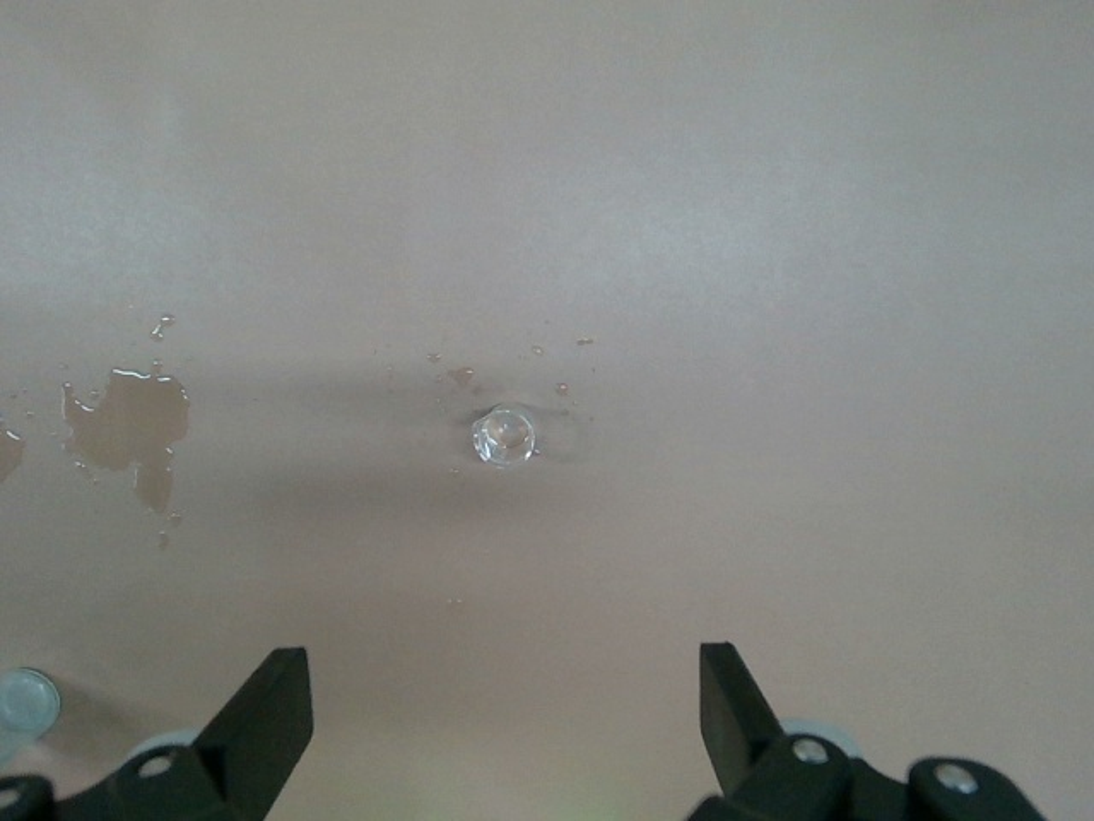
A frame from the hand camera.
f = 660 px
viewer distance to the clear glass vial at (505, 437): 620 mm
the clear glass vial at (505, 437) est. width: 58 mm
